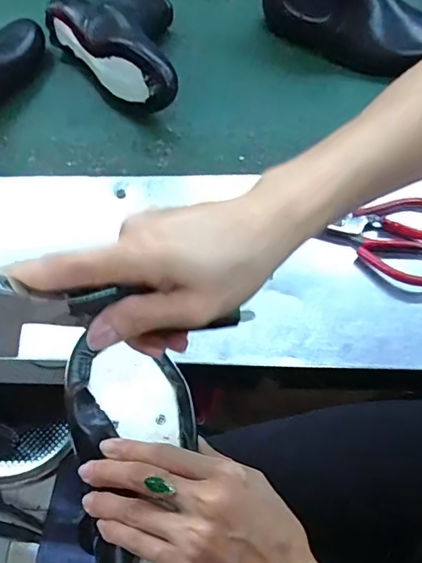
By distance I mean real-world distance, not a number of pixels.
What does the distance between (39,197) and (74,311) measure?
0.362 meters

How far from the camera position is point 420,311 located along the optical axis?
1.615ft

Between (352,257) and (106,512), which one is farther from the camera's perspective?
(352,257)

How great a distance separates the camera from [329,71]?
0.725 meters

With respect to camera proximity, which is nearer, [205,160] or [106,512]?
[106,512]

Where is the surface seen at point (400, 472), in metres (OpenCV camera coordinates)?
(0.177, 0.180, 0.452)

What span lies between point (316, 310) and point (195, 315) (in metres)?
0.266

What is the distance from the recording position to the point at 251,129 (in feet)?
2.183

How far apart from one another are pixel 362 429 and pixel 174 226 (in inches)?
12.37

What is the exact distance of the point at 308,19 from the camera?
0.714 meters

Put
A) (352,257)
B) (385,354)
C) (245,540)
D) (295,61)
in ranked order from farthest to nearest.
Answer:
1. (295,61)
2. (352,257)
3. (385,354)
4. (245,540)

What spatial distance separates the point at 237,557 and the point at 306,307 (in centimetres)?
29.3

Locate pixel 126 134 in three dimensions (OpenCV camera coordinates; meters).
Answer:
(-0.108, -0.179, 0.659)

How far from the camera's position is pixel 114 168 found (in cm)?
62.7

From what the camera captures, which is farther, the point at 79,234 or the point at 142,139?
the point at 142,139

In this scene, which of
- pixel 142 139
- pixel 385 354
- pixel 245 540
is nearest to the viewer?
pixel 245 540

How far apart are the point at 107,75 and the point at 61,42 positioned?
0.122 metres

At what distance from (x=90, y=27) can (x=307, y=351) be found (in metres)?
0.489

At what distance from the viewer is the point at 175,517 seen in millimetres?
253

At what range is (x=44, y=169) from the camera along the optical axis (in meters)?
0.631

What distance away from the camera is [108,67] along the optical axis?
652mm

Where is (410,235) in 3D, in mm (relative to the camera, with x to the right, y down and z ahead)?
(199, -42, 528)

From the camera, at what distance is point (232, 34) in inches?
29.51
